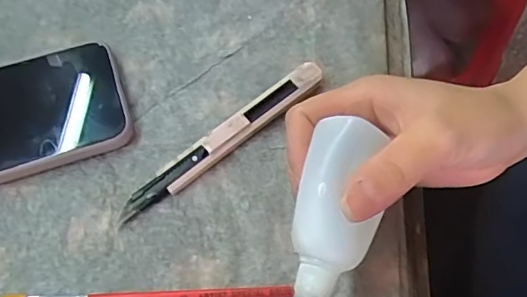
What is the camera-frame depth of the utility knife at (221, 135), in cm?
29.1
